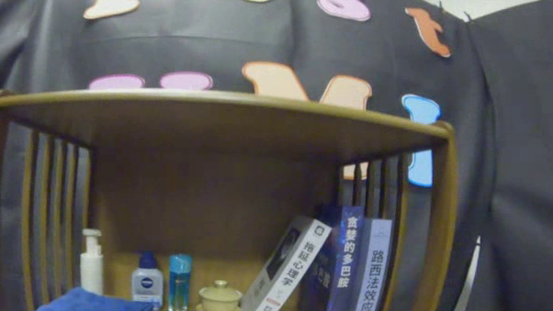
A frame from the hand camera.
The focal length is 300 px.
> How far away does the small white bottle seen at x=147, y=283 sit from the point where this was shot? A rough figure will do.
around 18 in
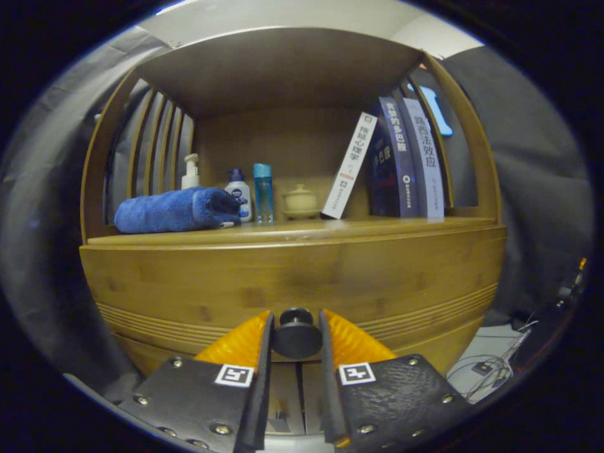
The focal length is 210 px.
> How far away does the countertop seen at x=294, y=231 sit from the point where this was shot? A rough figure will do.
around 6 in
